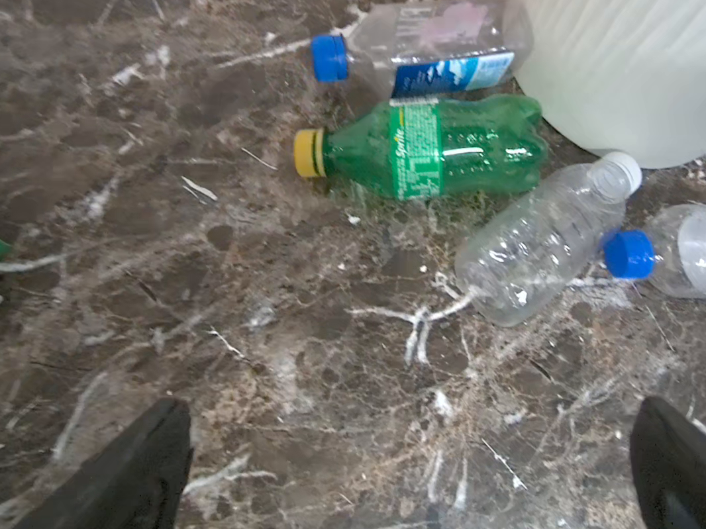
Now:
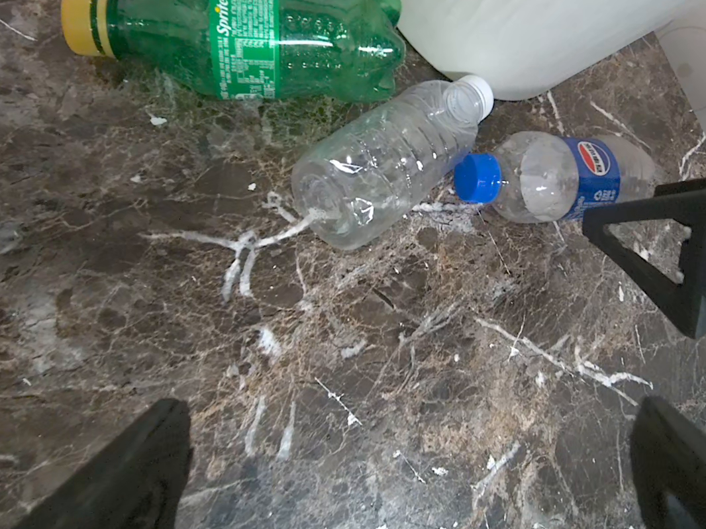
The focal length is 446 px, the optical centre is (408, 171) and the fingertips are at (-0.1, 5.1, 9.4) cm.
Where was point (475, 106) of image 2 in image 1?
[621, 183]
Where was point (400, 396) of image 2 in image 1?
[562, 466]
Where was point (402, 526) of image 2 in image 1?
out of view
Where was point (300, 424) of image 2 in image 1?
[472, 479]
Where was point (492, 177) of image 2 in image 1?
[644, 253]
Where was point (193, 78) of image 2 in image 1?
[378, 187]
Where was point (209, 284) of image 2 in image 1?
[395, 351]
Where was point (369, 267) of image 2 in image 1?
[526, 339]
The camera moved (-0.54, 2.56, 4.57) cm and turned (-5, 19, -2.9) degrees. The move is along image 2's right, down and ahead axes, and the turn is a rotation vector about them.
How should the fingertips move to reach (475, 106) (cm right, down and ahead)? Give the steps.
Same point in image 1: (621, 183)
Lens distortion: small, but non-square pixels can throw off triangulation
Estimated depth ~ 30.7 cm
Right of the camera ~ 4.6 cm
Down from the camera ~ -4.2 cm
From the fingertips = (right, down, depth) - fingertips = (4.6, -4.2, 30.7) - (-0.1, 5.1, 9.4) = (4.7, -9.3, 21.3) cm
Between the fingers? no
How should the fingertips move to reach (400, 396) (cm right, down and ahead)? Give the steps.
Same point in image 1: (562, 466)
Lens distortion: small
Corrected for the turn = (562, 466) rotated by (5, -19, 2.9) degrees = (392, 403)
Disparity in x = 392 - 400 = -8 px, too small to triangulate
Estimated depth ~ 25.0 cm
Right of the camera ~ -0.5 cm
Down from the camera ~ 11.8 cm
From the fingertips = (right, down, depth) - fingertips = (-0.5, 11.8, 25.0) - (-0.1, 5.1, 9.4) = (-0.4, 6.7, 15.6) cm
Between the fingers? no
